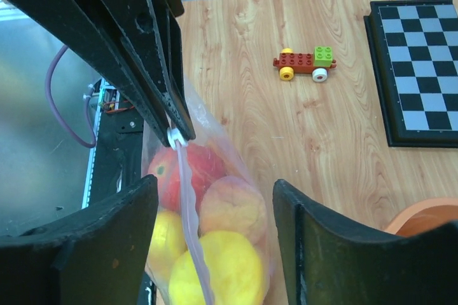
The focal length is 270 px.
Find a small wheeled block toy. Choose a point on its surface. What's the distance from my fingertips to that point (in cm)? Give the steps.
Where the fingertips would meet: at (214, 184), depth ~ 14.9 cm
Small wheeled block toy: at (294, 63), depth ~ 52.6 cm
Ahead = object depth - fingertip depth = 52.6 - 14.9 = 37.7 cm
Right of the fingertips ~ 14.0 cm
Down from the fingertips ~ -18.8 cm
Distance = sqrt(ahead**2 + right**2 + down**2) = sqrt(37.7**2 + 14.0**2 + (-18.8)**2) = 44.4 cm
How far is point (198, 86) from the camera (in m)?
0.557
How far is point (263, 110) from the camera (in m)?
0.522
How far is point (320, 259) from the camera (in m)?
0.072
